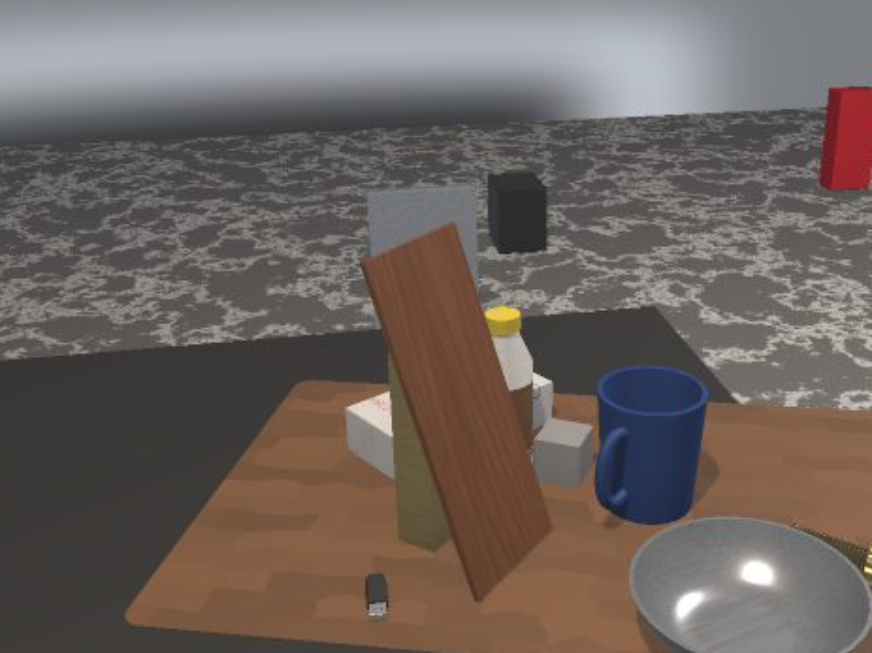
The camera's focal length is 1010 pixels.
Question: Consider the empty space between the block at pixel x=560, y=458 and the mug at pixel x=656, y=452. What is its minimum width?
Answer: approximately 1.8 cm

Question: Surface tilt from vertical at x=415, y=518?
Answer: approximately 0°

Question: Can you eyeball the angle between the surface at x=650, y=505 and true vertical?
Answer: approximately 4°

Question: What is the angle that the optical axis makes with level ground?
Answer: approximately 23°

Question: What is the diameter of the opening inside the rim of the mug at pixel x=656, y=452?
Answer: approximately 8.0 cm

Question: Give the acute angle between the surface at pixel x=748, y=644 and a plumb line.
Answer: approximately 90°

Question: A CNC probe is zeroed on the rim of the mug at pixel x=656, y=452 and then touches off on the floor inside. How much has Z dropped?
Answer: approximately 9.6 cm

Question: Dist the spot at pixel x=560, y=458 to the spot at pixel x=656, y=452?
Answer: approximately 10.5 cm

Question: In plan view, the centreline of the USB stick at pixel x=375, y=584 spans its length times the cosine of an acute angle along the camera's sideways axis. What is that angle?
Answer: approximately 84°

